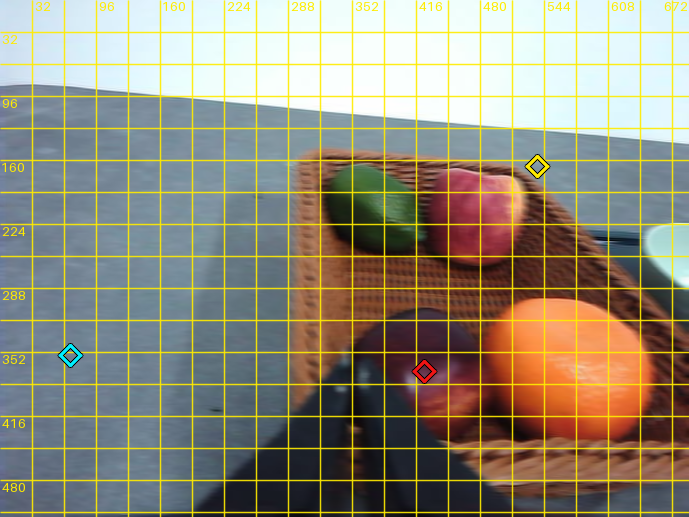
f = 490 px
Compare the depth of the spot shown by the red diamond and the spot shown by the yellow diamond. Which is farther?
the spot shown by the yellow diamond

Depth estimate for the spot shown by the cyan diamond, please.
27.1 centimeters

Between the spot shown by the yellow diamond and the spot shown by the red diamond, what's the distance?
50.0 centimeters

